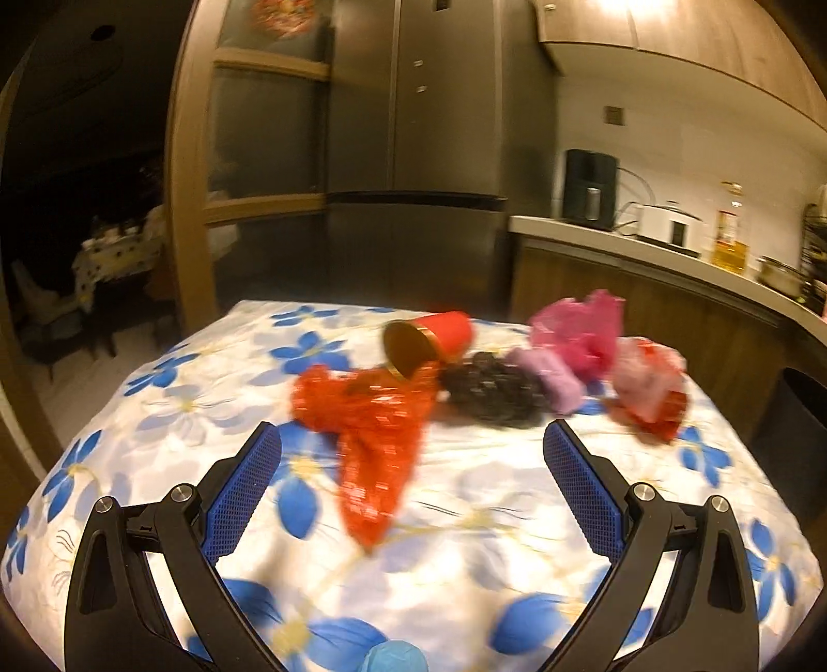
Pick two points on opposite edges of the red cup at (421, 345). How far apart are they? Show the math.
Physical span: about 9.1 cm
Edges: (386, 352), (472, 337)
Span in the image = sqrt((472 - 386)^2 + (352 - 337)^2) = 87 px
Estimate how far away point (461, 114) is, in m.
0.713
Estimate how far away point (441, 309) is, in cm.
98.2
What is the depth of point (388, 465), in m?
0.173
